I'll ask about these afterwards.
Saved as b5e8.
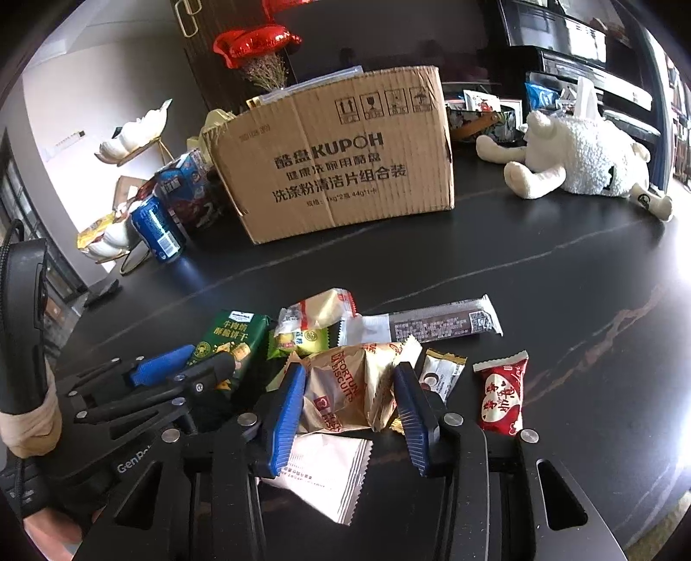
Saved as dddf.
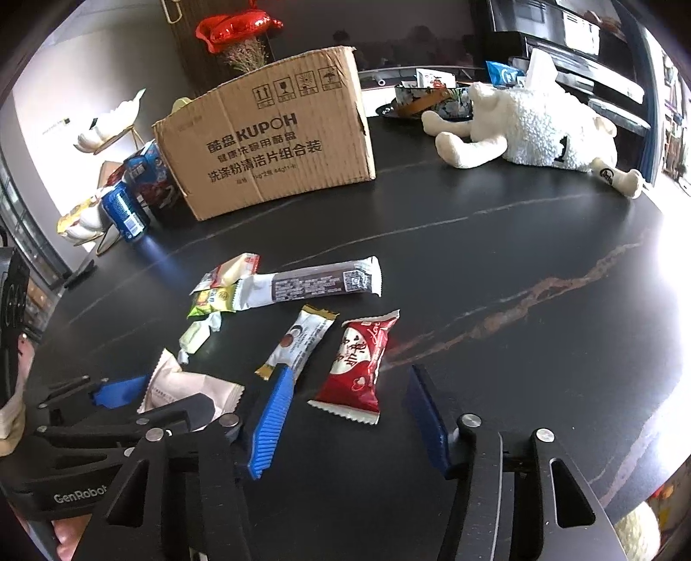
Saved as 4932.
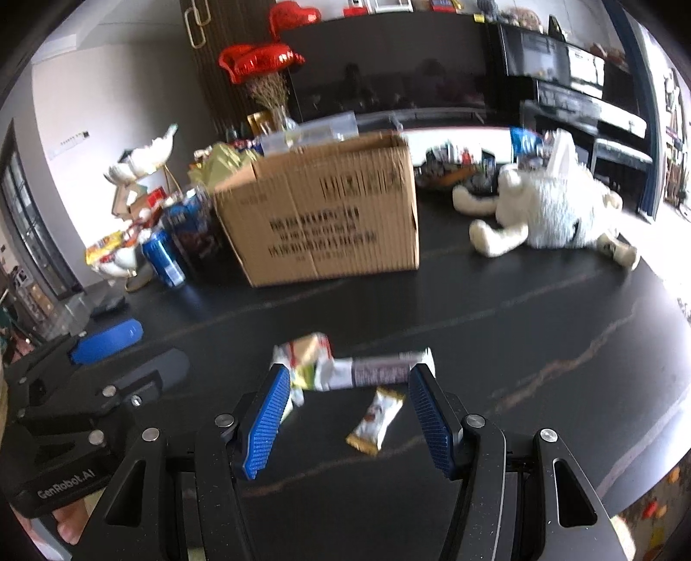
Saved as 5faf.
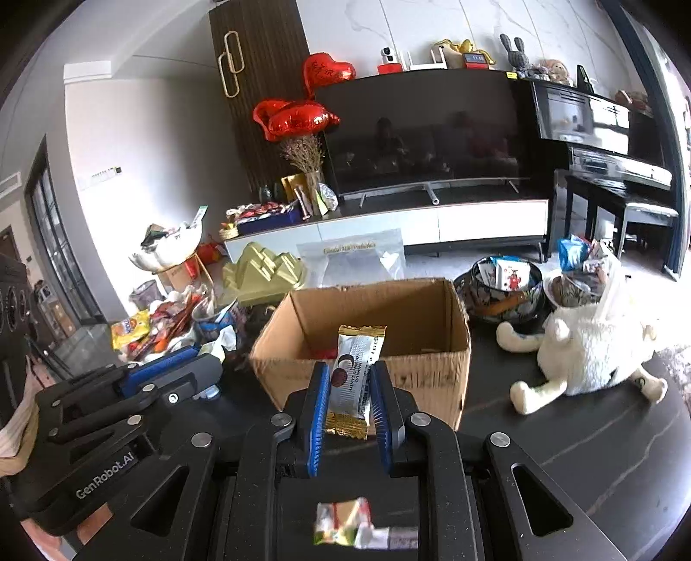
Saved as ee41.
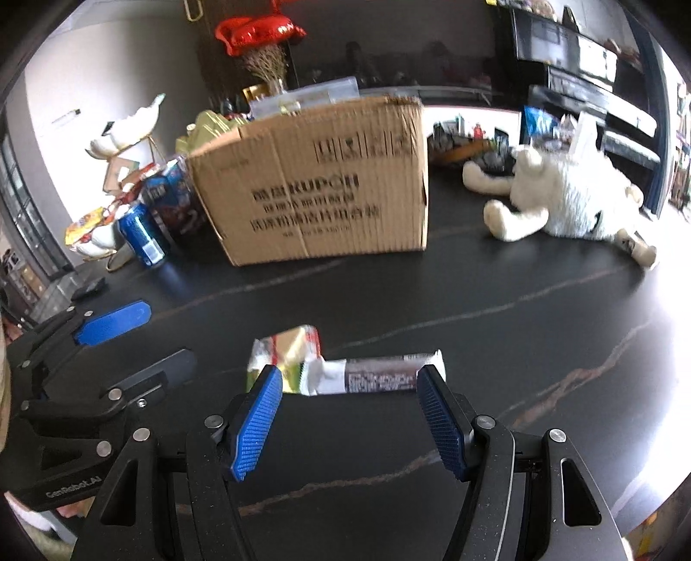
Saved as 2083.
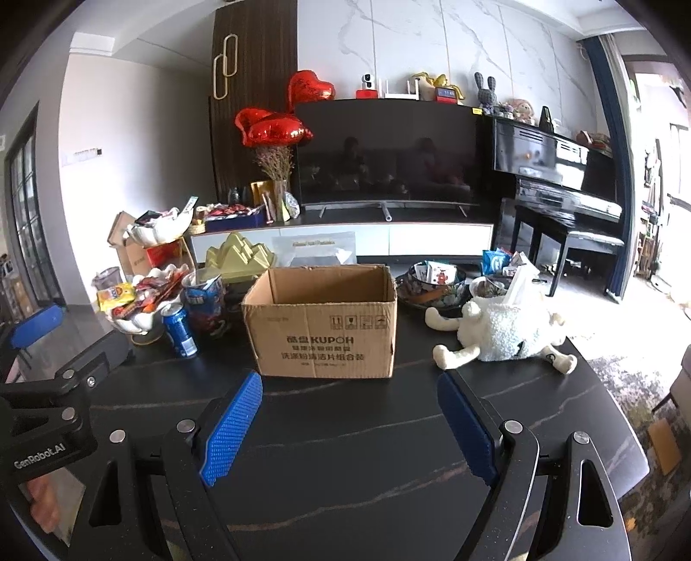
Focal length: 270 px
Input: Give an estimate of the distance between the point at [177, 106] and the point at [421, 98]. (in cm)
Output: 287 centimetres
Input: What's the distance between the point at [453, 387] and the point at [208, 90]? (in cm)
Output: 448 centimetres
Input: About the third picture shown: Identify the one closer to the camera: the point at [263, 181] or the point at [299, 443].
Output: The point at [299, 443]
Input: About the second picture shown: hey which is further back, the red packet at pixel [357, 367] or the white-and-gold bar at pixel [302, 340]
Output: The white-and-gold bar
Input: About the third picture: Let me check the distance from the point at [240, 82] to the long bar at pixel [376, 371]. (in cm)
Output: 180 centimetres
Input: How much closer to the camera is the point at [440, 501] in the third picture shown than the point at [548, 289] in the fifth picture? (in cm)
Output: 7 centimetres
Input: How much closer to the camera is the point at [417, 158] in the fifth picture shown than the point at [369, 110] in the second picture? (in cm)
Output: 91 centimetres
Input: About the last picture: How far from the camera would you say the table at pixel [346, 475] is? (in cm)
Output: 29 centimetres
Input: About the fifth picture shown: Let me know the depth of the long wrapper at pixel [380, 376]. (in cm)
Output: 18 centimetres
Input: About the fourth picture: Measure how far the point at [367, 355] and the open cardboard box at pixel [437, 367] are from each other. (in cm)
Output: 13 centimetres
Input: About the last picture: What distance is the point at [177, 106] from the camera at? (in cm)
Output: 208 centimetres
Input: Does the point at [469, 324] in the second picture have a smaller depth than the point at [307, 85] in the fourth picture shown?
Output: Yes
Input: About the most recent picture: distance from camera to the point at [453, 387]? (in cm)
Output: 10 centimetres
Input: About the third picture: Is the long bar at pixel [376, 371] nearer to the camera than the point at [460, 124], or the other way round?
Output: The long bar at pixel [376, 371]
